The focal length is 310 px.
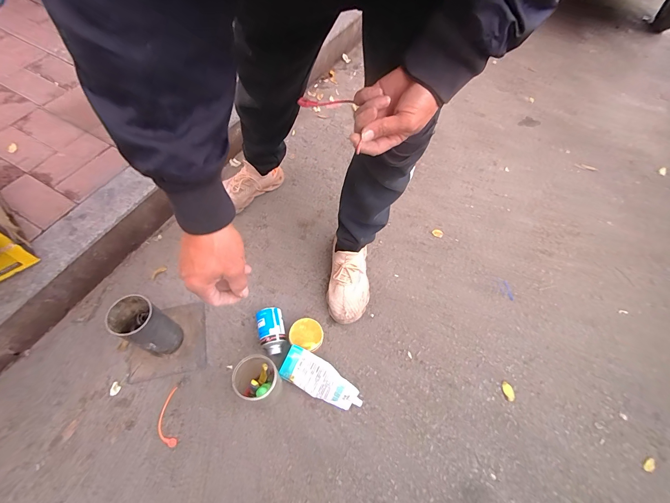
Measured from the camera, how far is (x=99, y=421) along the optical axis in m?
0.704

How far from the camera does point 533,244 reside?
103.8 centimetres

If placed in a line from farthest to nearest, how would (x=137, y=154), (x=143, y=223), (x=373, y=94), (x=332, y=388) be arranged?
(x=143, y=223)
(x=332, y=388)
(x=373, y=94)
(x=137, y=154)

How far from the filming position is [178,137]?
279mm

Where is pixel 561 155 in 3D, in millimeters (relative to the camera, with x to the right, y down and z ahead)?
(902, -383, 1244)

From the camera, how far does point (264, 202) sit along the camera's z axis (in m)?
1.050

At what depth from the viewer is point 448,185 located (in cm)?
114.3

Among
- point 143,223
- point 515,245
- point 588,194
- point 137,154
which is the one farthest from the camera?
point 588,194

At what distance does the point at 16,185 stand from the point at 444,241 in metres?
1.235

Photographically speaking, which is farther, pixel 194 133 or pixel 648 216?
pixel 648 216

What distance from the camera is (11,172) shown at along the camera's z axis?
0.851 meters

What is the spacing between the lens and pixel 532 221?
1.073 m

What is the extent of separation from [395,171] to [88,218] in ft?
2.605

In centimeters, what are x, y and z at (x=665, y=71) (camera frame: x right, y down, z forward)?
(168.2, -91.6, 158.8)

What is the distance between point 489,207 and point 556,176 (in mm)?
331

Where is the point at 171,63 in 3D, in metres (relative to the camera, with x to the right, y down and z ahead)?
(-0.131, -0.150, 0.250)

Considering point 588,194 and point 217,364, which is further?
point 588,194

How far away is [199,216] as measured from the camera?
13.91 inches

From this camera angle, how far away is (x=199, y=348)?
0.794 meters

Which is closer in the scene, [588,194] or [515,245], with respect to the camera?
[515,245]

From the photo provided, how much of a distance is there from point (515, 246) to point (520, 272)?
0.298ft

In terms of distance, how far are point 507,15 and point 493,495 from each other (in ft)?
2.879

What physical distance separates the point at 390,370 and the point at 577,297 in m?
0.629
